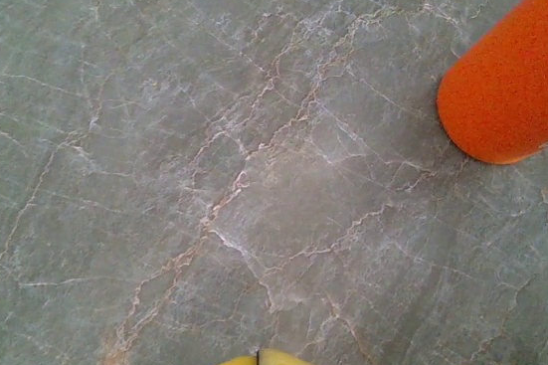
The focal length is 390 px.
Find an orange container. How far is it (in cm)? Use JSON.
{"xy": [509, 96], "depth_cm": 13.6}
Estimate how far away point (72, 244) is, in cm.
14.6
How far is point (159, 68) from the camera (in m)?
0.162
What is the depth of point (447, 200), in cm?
16.6
